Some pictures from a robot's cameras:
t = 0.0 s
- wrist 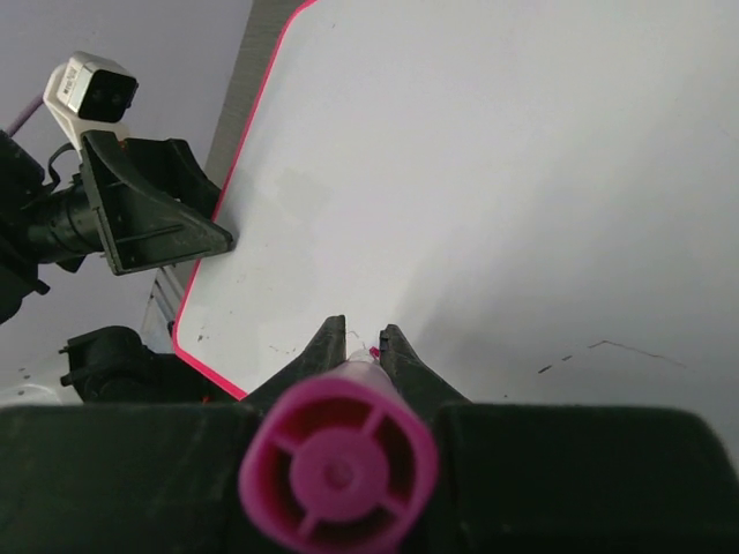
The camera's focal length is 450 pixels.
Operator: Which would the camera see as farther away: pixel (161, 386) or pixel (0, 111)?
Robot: pixel (0, 111)
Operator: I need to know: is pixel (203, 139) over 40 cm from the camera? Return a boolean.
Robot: true
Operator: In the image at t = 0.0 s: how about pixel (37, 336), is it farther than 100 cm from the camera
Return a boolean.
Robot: false
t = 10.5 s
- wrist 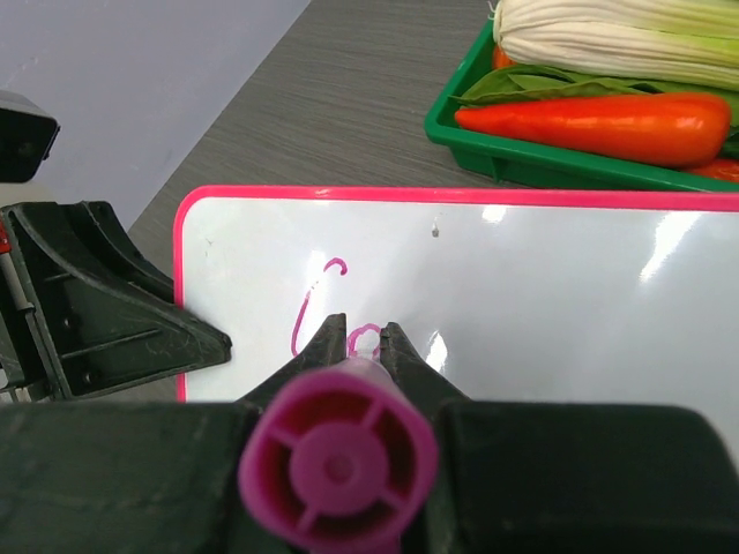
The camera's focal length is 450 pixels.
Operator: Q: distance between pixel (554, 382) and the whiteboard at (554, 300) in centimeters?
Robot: 2.9 cm
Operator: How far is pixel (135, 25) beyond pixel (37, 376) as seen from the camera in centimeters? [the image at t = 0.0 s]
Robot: 18.4 cm
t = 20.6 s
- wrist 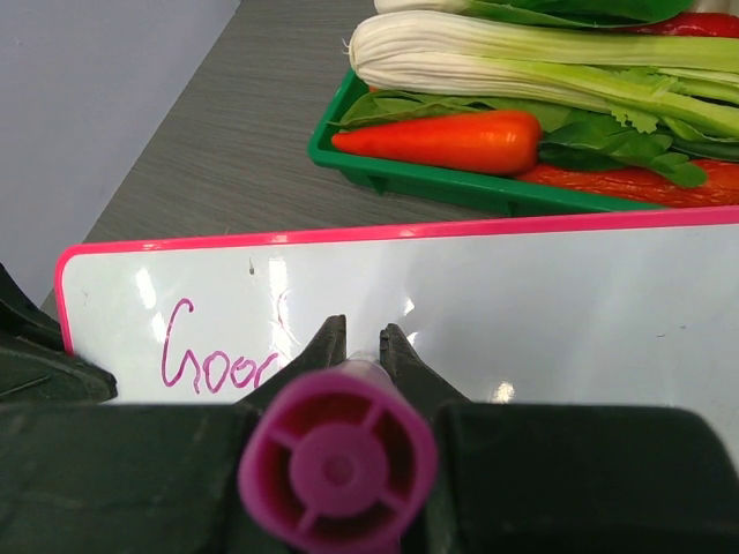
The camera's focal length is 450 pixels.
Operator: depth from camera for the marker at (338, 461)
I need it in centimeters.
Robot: 4.3 cm
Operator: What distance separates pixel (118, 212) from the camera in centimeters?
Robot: 59.7 cm
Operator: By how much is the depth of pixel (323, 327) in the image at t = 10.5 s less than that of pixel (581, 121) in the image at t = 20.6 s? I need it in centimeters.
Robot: 15.8 cm
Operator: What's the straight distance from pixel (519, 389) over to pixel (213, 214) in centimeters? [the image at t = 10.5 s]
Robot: 16.3 cm
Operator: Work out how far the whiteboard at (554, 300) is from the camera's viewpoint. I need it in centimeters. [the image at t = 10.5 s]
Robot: 15.6 cm
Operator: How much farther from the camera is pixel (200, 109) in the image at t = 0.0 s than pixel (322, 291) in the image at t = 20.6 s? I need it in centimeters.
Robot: 51.9 cm
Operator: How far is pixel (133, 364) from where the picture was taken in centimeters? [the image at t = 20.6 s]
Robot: 25.0 cm
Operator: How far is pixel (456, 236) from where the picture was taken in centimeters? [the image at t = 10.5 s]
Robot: 17.8 cm
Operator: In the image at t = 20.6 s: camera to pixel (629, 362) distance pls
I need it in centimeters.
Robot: 15.1 cm
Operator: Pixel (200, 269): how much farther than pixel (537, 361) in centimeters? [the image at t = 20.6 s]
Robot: 6.0 cm
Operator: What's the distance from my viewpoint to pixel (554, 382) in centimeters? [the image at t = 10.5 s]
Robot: 15.8 cm
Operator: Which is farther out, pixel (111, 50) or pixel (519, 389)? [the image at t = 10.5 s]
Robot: pixel (111, 50)
